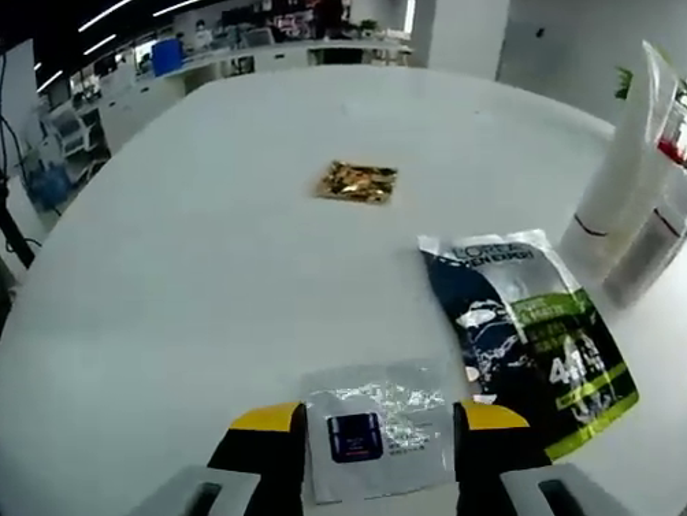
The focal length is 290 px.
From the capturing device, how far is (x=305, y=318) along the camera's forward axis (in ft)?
0.514

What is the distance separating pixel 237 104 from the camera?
1.606 ft

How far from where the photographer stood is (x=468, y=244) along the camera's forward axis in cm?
19.6

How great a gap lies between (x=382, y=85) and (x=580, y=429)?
26.72 inches

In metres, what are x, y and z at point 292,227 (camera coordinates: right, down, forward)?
(-0.038, -0.022, 0.212)

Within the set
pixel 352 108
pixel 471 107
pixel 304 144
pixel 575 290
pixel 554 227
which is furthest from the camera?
pixel 471 107

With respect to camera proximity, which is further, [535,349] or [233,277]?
[233,277]

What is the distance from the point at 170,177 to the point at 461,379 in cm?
34.8

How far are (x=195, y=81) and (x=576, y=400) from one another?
3.246 m

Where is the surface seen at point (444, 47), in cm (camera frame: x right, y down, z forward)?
(82.2, -189.9, 195.2)

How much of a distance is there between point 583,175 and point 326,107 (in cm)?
42.0

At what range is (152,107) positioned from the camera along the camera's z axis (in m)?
1.830

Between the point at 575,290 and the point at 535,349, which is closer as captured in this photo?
the point at 535,349

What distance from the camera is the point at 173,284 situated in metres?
0.176

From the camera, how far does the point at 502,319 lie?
5.81 inches

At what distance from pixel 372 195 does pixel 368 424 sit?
0.179 metres

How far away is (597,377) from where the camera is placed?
0.372ft

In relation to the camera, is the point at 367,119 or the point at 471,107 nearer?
the point at 367,119

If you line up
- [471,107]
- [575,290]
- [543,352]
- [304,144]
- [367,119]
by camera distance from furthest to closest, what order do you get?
1. [471,107]
2. [367,119]
3. [304,144]
4. [575,290]
5. [543,352]

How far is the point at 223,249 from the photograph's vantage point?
19.8 cm

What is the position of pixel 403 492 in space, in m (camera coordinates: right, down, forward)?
(0.023, 0.099, 0.092)

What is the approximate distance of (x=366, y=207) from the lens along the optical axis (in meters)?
0.227

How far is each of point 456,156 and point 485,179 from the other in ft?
0.176
